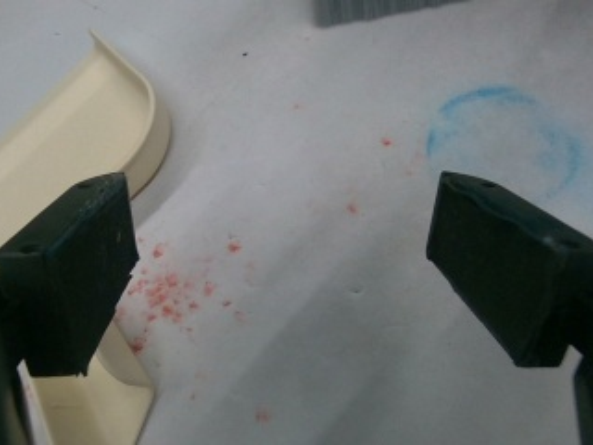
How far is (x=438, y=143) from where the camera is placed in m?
0.149

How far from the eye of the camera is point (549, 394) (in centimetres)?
11.3

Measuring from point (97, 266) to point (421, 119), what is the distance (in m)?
0.124

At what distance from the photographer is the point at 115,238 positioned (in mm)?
90

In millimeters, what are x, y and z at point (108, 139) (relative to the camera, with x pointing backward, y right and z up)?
(-187, -91, 40)

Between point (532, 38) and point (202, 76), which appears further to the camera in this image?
point (202, 76)

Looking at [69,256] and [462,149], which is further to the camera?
[462,149]

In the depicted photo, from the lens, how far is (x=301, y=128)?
16.5 centimetres

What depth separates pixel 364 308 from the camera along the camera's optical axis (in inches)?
5.20

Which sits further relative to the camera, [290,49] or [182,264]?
[290,49]

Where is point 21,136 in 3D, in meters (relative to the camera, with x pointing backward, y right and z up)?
(-0.204, -0.148, 0.047)

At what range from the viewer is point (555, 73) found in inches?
5.87

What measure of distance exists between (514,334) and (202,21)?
7.93 inches

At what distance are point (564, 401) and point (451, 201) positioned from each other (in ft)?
0.214

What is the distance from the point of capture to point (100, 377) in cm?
13.8

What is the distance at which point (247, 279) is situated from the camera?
0.145 metres

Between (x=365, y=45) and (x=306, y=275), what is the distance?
0.338ft

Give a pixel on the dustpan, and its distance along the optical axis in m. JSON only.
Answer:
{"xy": [36, 158], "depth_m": 0.195}
